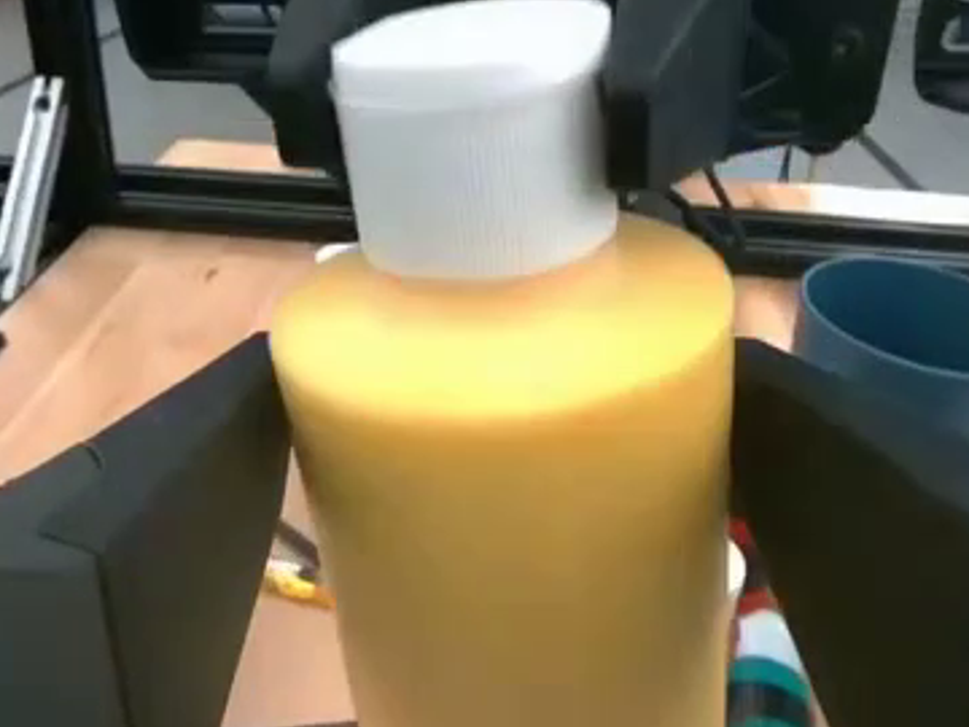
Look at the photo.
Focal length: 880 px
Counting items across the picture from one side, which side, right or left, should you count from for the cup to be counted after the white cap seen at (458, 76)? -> left
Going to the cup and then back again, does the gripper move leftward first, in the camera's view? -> no
